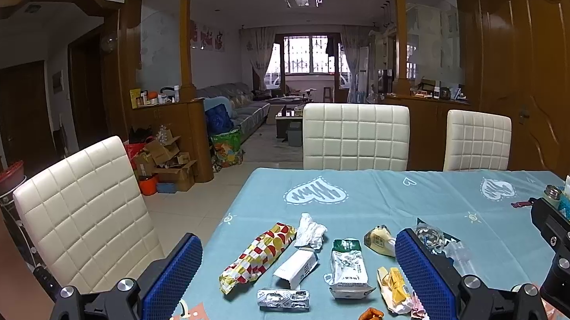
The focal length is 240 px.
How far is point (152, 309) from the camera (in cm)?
6.4
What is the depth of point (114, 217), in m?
0.52
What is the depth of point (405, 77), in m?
1.96
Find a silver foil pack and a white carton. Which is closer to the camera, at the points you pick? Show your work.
Silver foil pack: at (269, 299), depth ~ 30.4 cm
White carton: at (303, 260), depth ~ 37.6 cm
Depths: 30.4 < 37.6
Answer: silver foil pack
